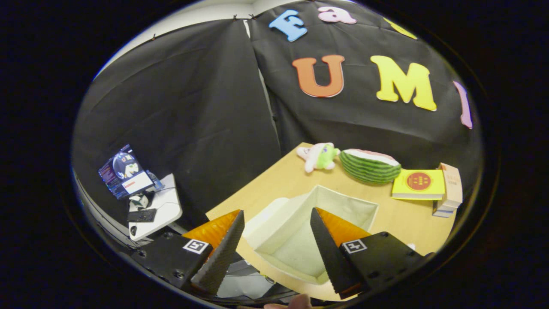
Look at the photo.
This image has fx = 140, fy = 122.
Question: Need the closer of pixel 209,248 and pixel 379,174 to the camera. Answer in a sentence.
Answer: I'd say pixel 209,248.

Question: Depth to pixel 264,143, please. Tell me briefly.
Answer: About 48.7 inches from the camera.

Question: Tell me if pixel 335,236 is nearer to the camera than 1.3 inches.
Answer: No.

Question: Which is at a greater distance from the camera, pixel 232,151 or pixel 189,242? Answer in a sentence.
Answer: The more distant is pixel 232,151.

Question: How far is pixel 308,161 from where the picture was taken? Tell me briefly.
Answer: Depth: 27.8 inches.

